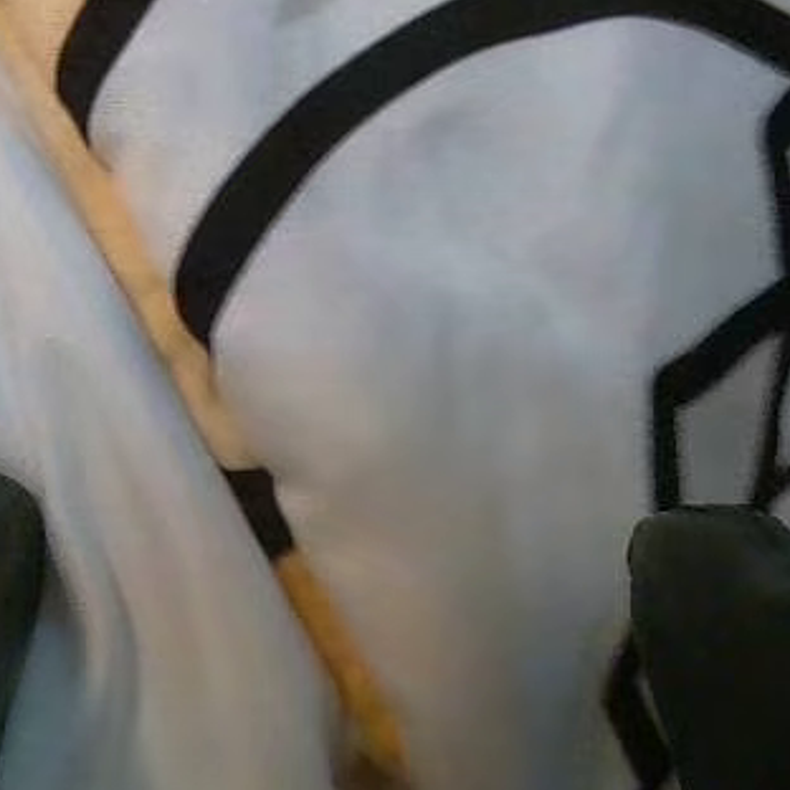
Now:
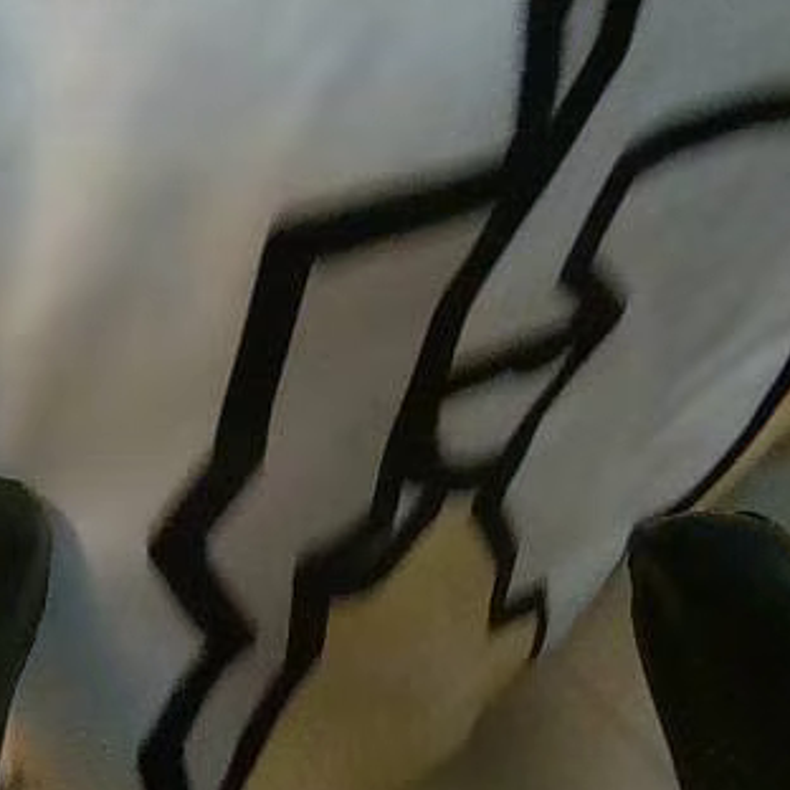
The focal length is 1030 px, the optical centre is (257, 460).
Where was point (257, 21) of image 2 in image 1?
[595, 230]
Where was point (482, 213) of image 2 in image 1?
[773, 340]
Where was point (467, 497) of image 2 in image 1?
hidden
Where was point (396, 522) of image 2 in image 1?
hidden
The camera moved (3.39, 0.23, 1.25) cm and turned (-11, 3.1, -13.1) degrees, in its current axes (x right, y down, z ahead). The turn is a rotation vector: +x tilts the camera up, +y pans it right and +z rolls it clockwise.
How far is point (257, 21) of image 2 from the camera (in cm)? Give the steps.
Match in image 1: (595, 230)
Lens distortion: small
Without the rotation = (595, 230) rotated by (11, -3.1, 13.1) degrees = (619, 101)
Parallax in x = 619 - 257 = 362 px
Pixels from centre = 619 - 257 = 362 px
Depth = (focal length * move right - pixels from centre * move ahead) / parallax = (1030 * 3.39 - 362 * 1.25) / 362 = (3491.7 - 452.5) / 362 = 3039.2 / 362 = 8.4 cm
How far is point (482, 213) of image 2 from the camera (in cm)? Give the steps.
Match in image 1: (773, 340)
Lens distortion: small
Without the rotation = (773, 340) rotated by (11, -3.1, 13.1) degrees = (756, 257)
Parallax in x = 756 - 482 = 274 px
Pixels from centre = 756 - 257 = 499 px
Depth = (focal length * move right - pixels from centre * move ahead) / parallax = (1030 * 3.39 - 499 * 1.25) / 274 = (3491.7 - 623.75) / 274 = 2867.95 / 274 = 10.5 cm
